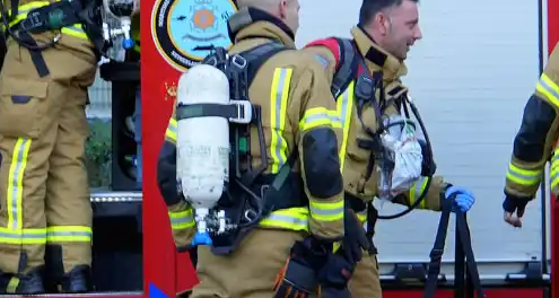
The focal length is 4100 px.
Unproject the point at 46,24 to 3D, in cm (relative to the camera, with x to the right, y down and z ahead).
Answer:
(-94, -51, 1661)

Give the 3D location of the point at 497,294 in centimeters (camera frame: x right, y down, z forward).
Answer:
(86, 57, 1617)

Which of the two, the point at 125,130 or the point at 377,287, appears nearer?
the point at 377,287

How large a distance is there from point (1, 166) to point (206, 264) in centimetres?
354

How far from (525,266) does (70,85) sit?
6.71 feet

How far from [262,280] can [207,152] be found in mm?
509

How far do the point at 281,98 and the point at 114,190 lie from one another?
194 inches

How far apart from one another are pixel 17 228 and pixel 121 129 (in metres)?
1.83

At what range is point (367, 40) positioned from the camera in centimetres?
1535

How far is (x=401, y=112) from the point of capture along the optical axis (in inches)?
611

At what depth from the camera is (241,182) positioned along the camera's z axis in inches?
516

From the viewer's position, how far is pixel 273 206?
42.9 ft

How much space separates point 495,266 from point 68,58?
1.97m

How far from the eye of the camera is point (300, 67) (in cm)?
1315

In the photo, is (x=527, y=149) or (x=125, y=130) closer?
(x=527, y=149)

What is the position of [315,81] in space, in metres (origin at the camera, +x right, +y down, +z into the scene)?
(0.12, -0.21, 13.10)

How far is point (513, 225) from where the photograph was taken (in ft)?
49.5

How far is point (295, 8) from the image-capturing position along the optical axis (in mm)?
13844

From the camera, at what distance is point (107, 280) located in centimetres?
1742

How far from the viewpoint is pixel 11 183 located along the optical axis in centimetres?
1652
